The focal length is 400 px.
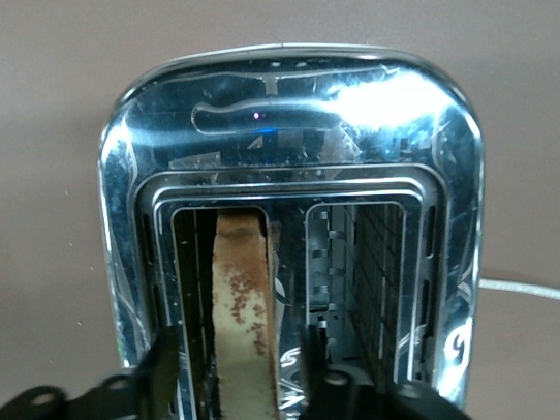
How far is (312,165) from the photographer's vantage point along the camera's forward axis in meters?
0.15

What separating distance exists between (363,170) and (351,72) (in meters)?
0.04

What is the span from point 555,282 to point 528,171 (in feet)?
0.35

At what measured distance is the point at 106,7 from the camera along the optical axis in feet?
0.97

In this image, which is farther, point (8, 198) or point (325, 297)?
point (8, 198)

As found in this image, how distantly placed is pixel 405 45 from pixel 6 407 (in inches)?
12.50

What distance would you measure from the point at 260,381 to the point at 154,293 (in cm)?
5.5

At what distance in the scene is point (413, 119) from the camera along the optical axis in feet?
0.47

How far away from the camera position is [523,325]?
375mm

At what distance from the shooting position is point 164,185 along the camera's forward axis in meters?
0.15

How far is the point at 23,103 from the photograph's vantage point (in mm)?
317

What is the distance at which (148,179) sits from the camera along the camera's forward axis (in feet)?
0.49

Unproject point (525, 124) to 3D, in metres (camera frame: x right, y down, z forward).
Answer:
(0.195, -0.068, 0.323)

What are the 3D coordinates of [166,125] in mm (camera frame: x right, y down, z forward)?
(-41, -31, 143)

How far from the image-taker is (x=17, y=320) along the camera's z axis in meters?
0.38

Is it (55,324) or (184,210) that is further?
(55,324)

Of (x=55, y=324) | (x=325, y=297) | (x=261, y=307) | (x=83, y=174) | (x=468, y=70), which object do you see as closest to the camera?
(x=261, y=307)

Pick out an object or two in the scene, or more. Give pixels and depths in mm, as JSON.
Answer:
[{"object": "toaster", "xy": [291, 198], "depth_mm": 151}]
